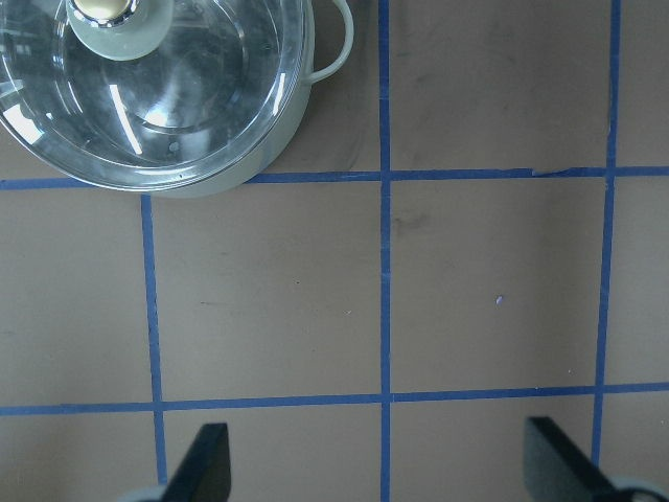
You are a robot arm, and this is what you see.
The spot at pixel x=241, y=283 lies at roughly 19.7 in from the camera.
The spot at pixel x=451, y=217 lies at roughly 19.7 in from the camera.
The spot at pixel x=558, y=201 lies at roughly 19.8 in from the camera.
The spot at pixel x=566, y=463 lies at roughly 4.6 in from the camera.
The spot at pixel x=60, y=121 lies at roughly 14.2 in from the camera.
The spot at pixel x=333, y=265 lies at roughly 19.8 in from the camera.
